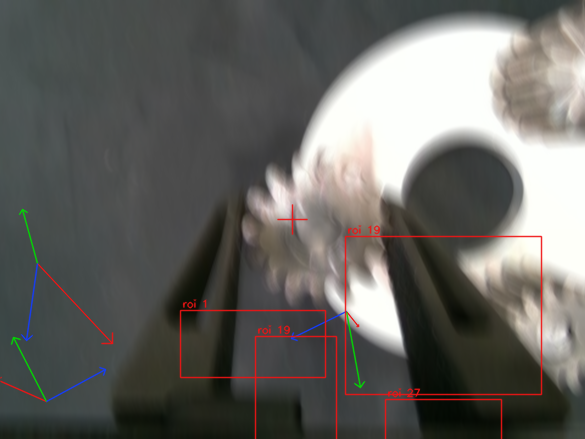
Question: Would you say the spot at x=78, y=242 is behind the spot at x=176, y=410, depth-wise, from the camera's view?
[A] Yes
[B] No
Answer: A

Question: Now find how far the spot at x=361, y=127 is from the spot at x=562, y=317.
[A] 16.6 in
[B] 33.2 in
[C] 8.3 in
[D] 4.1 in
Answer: D

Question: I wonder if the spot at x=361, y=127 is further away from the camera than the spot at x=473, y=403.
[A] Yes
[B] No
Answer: A

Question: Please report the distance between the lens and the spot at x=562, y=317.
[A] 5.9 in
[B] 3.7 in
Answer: A

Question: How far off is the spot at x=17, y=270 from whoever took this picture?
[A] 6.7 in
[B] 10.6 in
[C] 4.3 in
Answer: A

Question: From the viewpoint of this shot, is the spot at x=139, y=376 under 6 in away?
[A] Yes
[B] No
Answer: A

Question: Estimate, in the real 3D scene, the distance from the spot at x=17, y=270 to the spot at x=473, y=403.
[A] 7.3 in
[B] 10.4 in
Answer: A

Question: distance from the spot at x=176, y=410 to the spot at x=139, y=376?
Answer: 0.4 in

